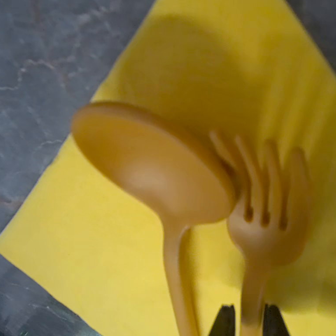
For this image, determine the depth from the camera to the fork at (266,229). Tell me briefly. The depth is 0.075m.
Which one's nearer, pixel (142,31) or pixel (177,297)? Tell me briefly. Closer: pixel (142,31)
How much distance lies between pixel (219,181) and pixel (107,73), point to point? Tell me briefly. ~0.041m
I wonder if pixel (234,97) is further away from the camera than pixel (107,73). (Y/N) N.
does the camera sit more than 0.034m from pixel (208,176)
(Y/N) Y.
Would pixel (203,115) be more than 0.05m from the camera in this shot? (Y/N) Y.
